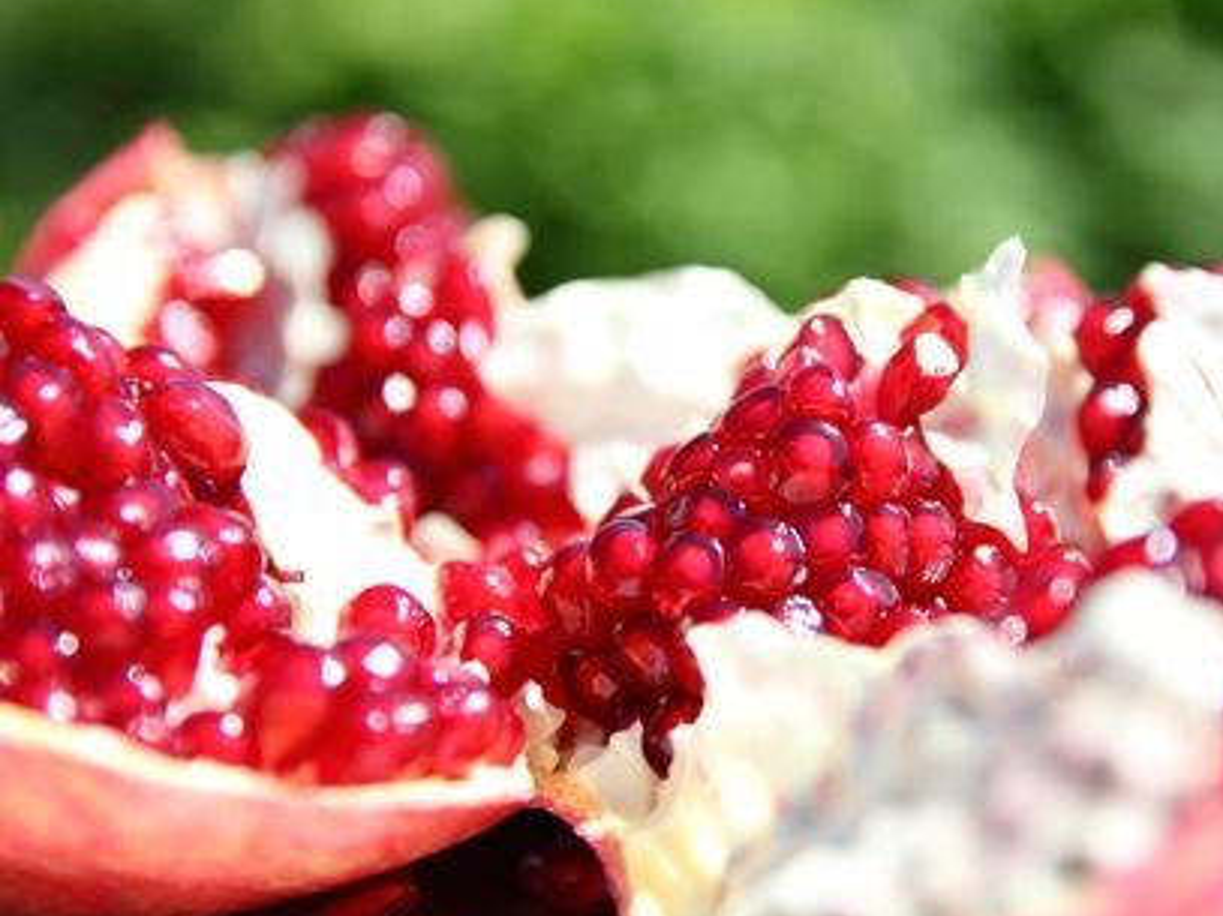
The dark red seed at (x=196, y=430) to the pomegranate segment at (x=785, y=530), how far?
2.1 inches
What's the distance between pixel (x=416, y=713) and the pomegranate seed at (x=289, y=701)?
0.4 inches
Guess how far the pomegranate seed at (x=289, y=701) is from the lens.
13.0 inches
The pomegranate segment at (x=785, y=530) — depth?
13.7 inches
Find the depth of the dark red seed at (x=196, y=430).
13.8 inches
Need depth of pixel (x=359, y=355) from the camera.
16.9 inches
